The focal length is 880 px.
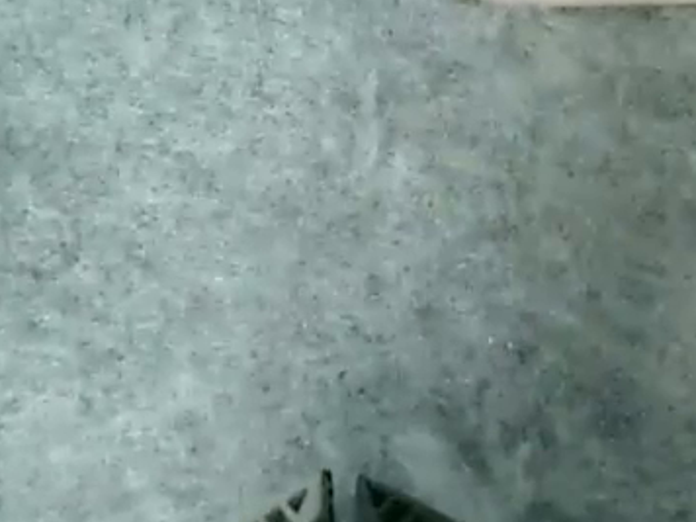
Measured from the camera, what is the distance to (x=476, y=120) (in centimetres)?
13.8

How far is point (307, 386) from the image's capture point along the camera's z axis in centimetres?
13.0

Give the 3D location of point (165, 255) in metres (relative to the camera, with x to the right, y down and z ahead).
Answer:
(-0.027, -0.001, 0.137)

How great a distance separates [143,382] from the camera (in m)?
0.133

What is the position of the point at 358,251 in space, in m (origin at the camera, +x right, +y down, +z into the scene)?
(0.002, -0.001, 0.134)

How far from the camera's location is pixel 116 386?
133mm

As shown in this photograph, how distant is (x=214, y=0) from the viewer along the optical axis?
0.147 meters

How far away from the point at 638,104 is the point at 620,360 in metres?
0.040

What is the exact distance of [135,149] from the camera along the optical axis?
0.142 m

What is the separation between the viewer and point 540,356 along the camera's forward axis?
127 mm

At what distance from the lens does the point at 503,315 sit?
13.0 centimetres

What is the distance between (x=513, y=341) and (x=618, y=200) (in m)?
0.027

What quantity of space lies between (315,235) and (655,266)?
2.02 inches

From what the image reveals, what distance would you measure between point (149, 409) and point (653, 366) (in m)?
0.074

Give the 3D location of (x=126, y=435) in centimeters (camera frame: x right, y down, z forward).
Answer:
(-3.2, 2.6, 13.1)

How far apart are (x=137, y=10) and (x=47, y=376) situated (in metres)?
0.059

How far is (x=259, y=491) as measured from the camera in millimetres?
127

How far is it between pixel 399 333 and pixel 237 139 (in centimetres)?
3.9
